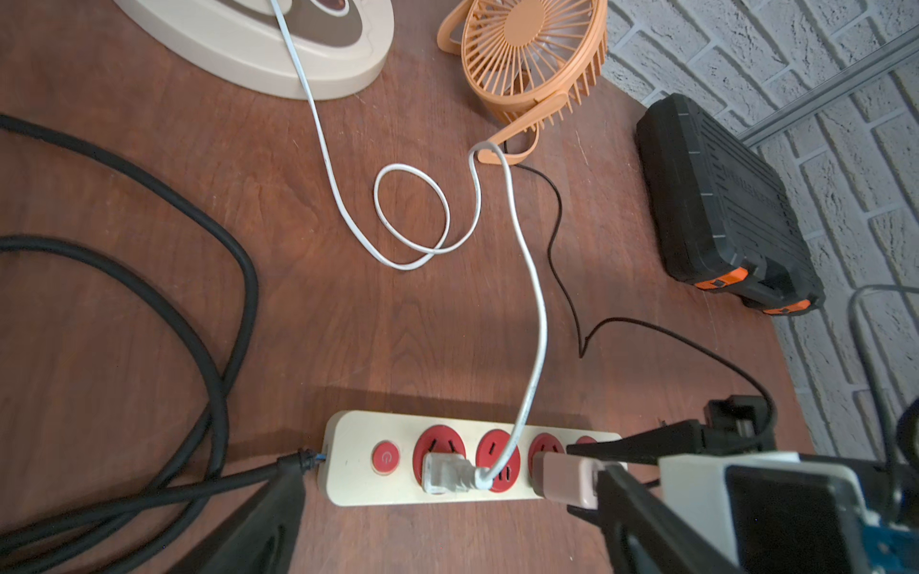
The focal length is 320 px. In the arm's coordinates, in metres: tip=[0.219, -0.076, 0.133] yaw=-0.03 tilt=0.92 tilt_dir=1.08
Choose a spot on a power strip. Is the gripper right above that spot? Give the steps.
Power strip: pixel (368, 439)
Spot straight below the gripper: (363, 446)
Error right in the image ≈ 0.002 m
Error up in the image ≈ 0.003 m
Image right, in the arm's axes = (cos(yaw), sin(yaw)) = (cos(-0.03), sin(-0.03)) = (1.000, -0.030)
Image up, in the arm's axes = (-sin(yaw), cos(yaw)) = (0.030, 1.000)
Move = error right * image right + error up * image up = 0.002 * (1.000, -0.030) + 0.003 * (0.030, 1.000) = (0.002, 0.003) m
Target = tip + move = (0.219, -0.076) + (0.002, 0.003) = (0.221, -0.073) m
Distance to move = sqrt(0.002^2 + 0.003^2) = 0.004 m
Lined up (within 0.02 m)? 0.004 < 0.02, so yes
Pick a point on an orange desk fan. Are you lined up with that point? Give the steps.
Orange desk fan: pixel (531, 50)
Spot straight below the gripper: (363, 446)
Error right in the image ≈ 0.106 m
Error up in the image ≈ 0.294 m
Image right, in the arm's axes = (cos(yaw), sin(yaw)) = (cos(-0.03), sin(-0.03)) = (1.000, -0.030)
Image up, in the arm's axes = (-sin(yaw), cos(yaw)) = (0.030, 1.000)
Move = error right * image right + error up * image up = 0.106 * (1.000, -0.030) + 0.294 * (0.030, 1.000) = (0.115, 0.291) m
Target = tip + move = (0.219, -0.076) + (0.115, 0.291) = (0.334, 0.215) m
Distance to move = sqrt(0.115^2 + 0.291^2) = 0.313 m
Lined up (within 0.02 m)? 0.313 >= 0.02, so no
